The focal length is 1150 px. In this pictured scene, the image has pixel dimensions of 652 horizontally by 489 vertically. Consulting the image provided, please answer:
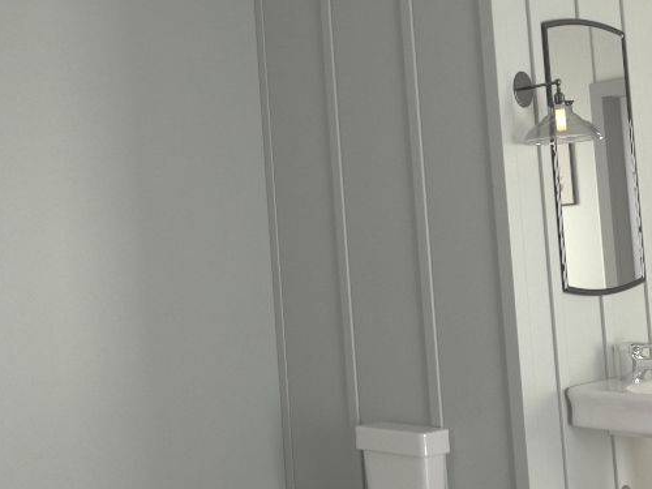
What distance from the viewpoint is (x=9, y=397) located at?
11.9 feet

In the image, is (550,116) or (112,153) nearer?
(550,116)

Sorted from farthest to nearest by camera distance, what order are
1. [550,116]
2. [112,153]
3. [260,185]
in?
[260,185] > [112,153] > [550,116]

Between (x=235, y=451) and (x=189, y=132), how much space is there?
45.3 inches

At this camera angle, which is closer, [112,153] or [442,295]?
[442,295]

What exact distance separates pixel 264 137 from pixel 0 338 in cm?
125

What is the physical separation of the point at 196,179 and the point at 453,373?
1.17 m

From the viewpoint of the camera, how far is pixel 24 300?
3676 millimetres

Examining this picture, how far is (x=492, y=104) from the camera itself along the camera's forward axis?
134 inches

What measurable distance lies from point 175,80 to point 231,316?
2.85ft

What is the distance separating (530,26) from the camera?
11.5 feet

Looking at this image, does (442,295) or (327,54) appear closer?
(442,295)

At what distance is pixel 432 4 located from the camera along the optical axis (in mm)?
3599

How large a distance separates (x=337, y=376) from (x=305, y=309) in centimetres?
28

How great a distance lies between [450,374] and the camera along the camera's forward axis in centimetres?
363

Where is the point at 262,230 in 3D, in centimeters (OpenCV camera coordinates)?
(-23, -5, 429)

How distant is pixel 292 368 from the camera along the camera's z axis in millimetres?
4247

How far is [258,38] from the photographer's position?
430 centimetres

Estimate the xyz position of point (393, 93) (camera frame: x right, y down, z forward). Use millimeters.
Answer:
(221, -497, 3758)

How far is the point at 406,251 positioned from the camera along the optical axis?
3.75 m

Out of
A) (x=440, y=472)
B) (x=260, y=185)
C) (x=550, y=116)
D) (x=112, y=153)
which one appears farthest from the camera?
(x=260, y=185)

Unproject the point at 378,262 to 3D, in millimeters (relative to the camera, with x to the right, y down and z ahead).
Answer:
(176, 60, 3857)

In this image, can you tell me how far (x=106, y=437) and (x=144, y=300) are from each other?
0.47m
